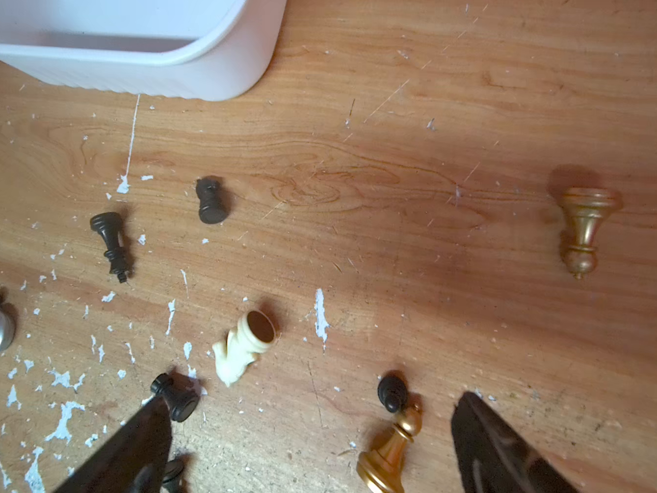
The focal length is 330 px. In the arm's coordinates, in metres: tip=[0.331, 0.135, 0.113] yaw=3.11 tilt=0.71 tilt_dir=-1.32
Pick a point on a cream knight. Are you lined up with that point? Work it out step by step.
Cream knight: at (243, 348)
Spot straight below the gripper: (357, 357)
Gap right in the picture ≈ -0.063 m
Gap up in the picture ≈ 0.005 m
Picture right, in the arm's axes = (cos(yaw), sin(yaw)) = (cos(3.11), sin(3.11)) = (-1.000, 0.032)
Picture up, in the arm's axes = (-sin(yaw), cos(yaw)) = (-0.032, -1.000)
Move = gap right × picture right + gap up × picture up = -0.063 × (-1.000, 0.032) + 0.005 × (-0.032, -1.000) = (0.063, -0.007) m
New position = tip + move = (0.331, 0.135) + (0.063, -0.007) = (0.394, 0.128) m
Distance to move = √(0.063² + (-0.007)²) = 0.063 m
Lined up (within 0.02 m)? 0.063 ≥ 0.02, so no
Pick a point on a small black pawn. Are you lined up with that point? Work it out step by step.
Small black pawn: at (391, 392)
Spot straight below the gripper: (357, 357)
Gap right in the picture ≈ 0.018 m
Gap up in the picture ≈ -0.013 m
Picture right, in the arm's axes = (cos(yaw), sin(yaw)) = (cos(3.11), sin(3.11)) = (-1.000, 0.032)
Picture up, in the arm's axes = (-sin(yaw), cos(yaw)) = (-0.032, -1.000)
Move = gap right × picture right + gap up × picture up = 0.018 × (-1.000, 0.032) + (-0.013) × (-0.032, -1.000) = (-0.018, 0.014) m
New position = tip + move = (0.331, 0.135) + (-0.018, 0.014) = (0.313, 0.149) m
Distance to move = √((-0.018)² + 0.014²) = 0.023 m
Lined up (within 0.02 m)? 0.023 ≥ 0.02, so no
